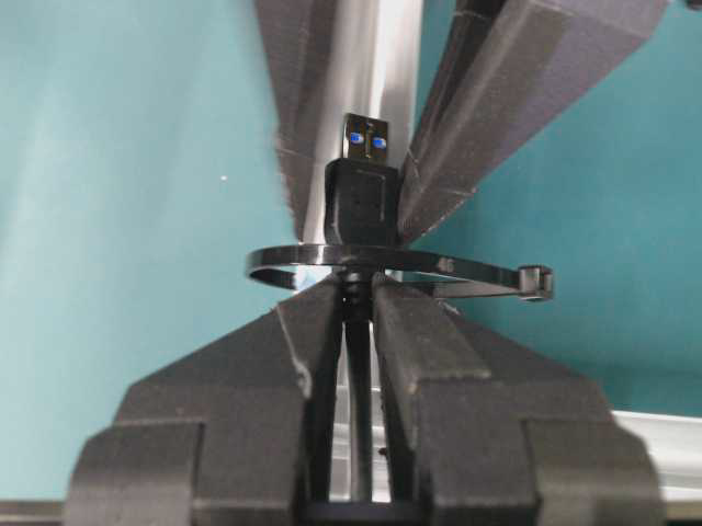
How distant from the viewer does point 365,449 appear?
15.9 centimetres

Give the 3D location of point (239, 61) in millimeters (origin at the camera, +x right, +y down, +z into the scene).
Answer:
(-37, -72, 244)

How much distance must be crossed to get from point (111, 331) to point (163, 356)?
1.8 centimetres

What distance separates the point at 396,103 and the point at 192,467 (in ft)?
0.542

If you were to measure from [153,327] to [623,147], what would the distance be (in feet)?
0.541

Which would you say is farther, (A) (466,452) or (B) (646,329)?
(B) (646,329)

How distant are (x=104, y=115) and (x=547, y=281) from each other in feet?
0.516

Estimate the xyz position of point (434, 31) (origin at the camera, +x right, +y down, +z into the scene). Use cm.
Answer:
(3.1, -8.4, 24.8)

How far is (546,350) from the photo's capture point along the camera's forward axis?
0.727 feet

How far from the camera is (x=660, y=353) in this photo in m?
0.222

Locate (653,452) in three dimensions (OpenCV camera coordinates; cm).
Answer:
(8.2, 4.8, 19.0)

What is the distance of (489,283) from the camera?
15.8 cm

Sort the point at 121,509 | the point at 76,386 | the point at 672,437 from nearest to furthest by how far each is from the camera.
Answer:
the point at 121,509 → the point at 672,437 → the point at 76,386

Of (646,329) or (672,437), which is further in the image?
(646,329)

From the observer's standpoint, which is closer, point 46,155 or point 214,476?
point 214,476

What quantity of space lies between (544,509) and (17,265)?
20.2 cm

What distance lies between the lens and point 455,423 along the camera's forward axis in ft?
0.243

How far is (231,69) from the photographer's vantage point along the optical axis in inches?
9.57

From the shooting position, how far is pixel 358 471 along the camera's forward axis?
0.519 ft

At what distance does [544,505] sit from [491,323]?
0.160 metres

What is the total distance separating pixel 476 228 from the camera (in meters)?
0.231

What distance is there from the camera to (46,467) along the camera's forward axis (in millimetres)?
209

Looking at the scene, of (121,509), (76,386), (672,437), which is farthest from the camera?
(76,386)
